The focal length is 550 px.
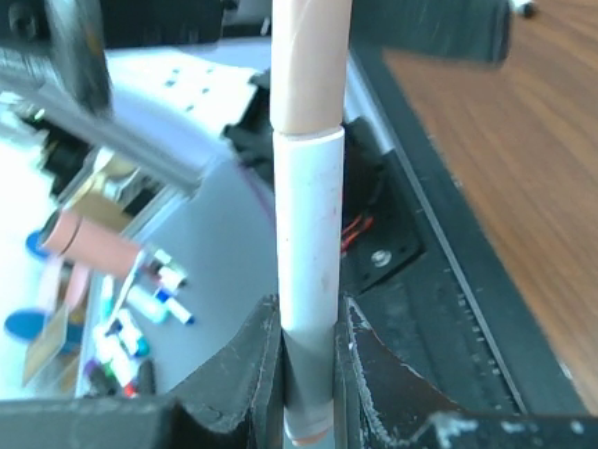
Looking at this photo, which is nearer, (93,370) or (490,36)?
(490,36)

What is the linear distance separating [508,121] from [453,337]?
7.20 inches

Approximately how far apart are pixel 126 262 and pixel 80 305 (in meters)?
1.646

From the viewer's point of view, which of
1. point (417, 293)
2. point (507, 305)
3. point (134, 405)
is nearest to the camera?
point (134, 405)

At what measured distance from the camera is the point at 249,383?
86mm

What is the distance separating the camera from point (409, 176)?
1.631 feet

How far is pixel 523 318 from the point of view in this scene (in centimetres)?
35.2

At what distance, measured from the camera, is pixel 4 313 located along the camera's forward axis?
245.0 centimetres

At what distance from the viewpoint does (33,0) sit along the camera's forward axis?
0.133 metres

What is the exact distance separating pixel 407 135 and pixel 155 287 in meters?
0.406

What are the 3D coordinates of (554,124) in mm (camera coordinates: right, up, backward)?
(191, 75, -403)

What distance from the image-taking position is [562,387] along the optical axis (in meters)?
0.314

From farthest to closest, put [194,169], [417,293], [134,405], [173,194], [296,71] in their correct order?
1. [173,194]
2. [194,169]
3. [417,293]
4. [296,71]
5. [134,405]

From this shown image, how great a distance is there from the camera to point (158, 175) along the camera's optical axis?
0.781 metres

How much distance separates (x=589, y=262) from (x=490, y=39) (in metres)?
0.291

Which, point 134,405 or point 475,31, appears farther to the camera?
point 475,31

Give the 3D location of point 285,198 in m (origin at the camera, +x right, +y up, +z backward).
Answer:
(-0.002, 0.005, -0.099)

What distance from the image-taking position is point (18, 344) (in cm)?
240.3

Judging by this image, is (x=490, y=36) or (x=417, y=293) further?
(x=417, y=293)

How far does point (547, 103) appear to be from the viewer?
416 mm

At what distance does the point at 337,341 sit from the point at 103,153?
44.83 inches

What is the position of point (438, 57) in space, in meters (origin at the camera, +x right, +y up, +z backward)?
(0.027, 0.033, -0.107)

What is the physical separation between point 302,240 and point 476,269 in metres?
0.323
